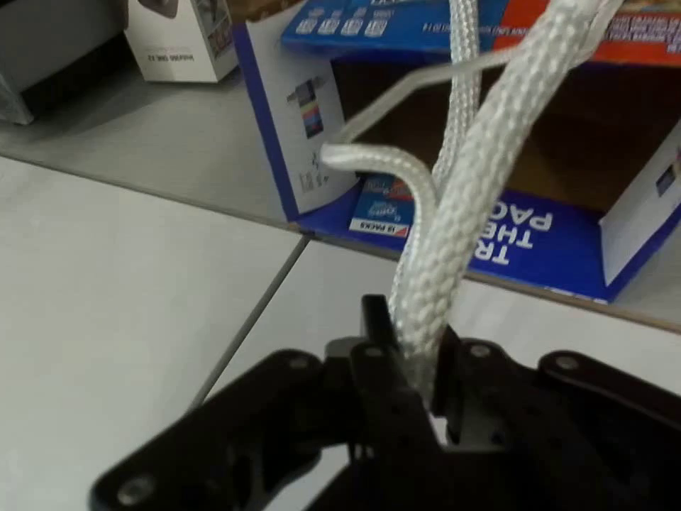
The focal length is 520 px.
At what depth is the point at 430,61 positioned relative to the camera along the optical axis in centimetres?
28.6

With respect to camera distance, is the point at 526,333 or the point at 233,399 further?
the point at 526,333

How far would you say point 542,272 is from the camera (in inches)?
14.26

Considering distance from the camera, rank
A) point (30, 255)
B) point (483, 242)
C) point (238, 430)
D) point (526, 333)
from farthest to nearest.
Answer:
point (30, 255)
point (483, 242)
point (526, 333)
point (238, 430)

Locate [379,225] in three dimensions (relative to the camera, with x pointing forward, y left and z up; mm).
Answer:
(399, -29, 23)

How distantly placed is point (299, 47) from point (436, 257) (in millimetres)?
214

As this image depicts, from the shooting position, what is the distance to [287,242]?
0.410 metres

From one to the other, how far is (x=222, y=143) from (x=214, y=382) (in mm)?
271

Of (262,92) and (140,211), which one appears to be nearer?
(262,92)

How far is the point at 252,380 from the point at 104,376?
26.5cm

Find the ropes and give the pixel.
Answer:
[479,178]

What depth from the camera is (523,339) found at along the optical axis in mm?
338

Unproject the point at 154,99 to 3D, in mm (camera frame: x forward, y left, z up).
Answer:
(592, 216, 182)

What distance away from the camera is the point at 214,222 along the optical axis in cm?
43.3

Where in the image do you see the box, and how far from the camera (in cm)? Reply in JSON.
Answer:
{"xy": [570, 248], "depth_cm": 37.4}

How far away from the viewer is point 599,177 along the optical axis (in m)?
0.422

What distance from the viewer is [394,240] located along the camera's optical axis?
38.7cm

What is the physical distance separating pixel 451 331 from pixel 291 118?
0.257 m

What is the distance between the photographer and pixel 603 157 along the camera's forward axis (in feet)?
1.433
